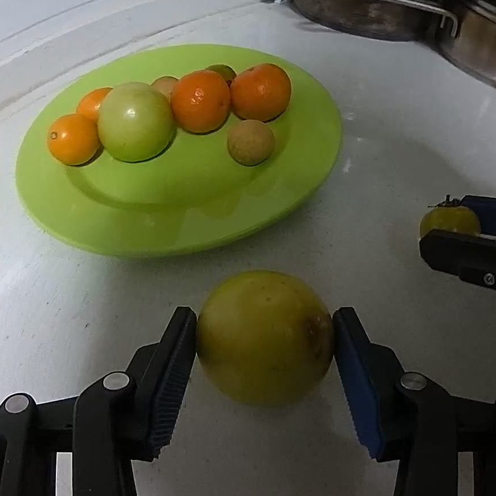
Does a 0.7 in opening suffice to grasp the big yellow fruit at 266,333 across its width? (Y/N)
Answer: N
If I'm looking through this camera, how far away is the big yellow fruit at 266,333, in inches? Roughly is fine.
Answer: It's 4 in away.
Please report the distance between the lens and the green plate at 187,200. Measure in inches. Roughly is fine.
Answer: About 7 in from the camera.
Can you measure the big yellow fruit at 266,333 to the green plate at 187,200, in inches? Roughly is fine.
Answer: The distance is about 4 in.
